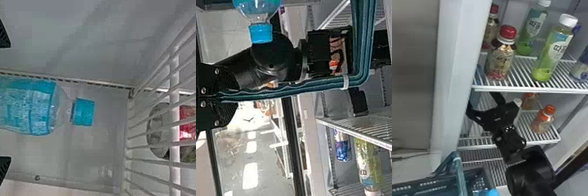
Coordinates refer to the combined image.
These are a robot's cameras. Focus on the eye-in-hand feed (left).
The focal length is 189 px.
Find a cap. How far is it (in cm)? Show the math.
Location: (84, 112)
Edge pixels: (81, 124), (84, 99)
Apparent size = sqrt((84 - 81)^2 + (124 - 99)^2) = 25 px
Physical size: about 2.8 cm
Depth = focal length * physical size / apparent size = 189 * 2.8 / 25 = 21.2 cm
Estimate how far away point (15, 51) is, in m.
0.276
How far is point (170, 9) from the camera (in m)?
0.165
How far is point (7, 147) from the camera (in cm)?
35.8
